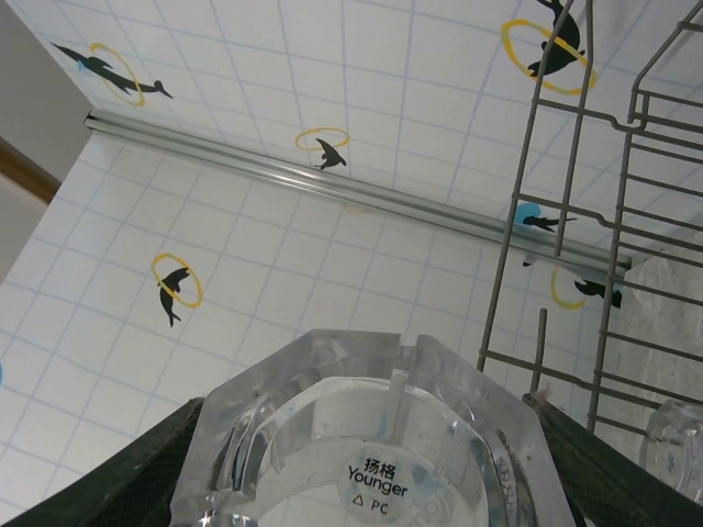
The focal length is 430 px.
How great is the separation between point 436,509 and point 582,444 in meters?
0.027

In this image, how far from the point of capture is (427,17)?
402 millimetres

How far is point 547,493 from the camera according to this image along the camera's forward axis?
0.203 ft

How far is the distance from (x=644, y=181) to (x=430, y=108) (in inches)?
10.22

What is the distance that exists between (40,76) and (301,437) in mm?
1984

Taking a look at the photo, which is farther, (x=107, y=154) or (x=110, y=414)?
(x=107, y=154)

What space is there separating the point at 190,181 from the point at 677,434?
74.1cm

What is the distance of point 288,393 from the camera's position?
0.284 ft

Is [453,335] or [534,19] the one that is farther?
[453,335]

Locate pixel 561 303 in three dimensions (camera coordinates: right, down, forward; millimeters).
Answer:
(326, 63, 677)

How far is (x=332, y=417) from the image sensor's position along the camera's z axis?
3.39 inches

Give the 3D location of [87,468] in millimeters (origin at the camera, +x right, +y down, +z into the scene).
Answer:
(-388, 295, 614)

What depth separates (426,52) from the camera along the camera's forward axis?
1.441 feet

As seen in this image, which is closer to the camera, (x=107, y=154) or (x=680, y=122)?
(x=680, y=122)

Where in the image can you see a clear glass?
[374, 440]

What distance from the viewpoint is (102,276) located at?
0.704m

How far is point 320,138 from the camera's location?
0.643 metres

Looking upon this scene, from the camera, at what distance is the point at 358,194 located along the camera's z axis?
716 mm
